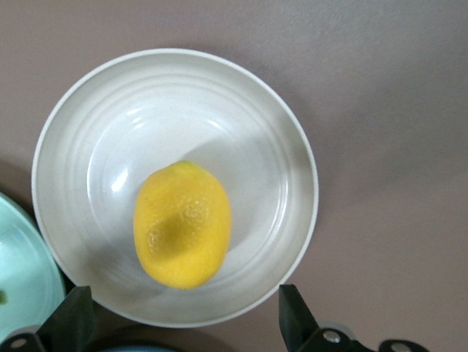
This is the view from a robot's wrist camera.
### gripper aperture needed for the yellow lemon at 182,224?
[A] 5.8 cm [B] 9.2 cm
[A] 5.8 cm

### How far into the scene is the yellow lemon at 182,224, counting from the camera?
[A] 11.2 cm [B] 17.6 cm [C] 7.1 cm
[B] 17.6 cm

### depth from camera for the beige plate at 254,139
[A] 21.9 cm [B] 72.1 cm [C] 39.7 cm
[A] 21.9 cm

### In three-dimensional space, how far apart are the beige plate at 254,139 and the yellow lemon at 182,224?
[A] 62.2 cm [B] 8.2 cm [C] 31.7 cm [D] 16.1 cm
[B] 8.2 cm

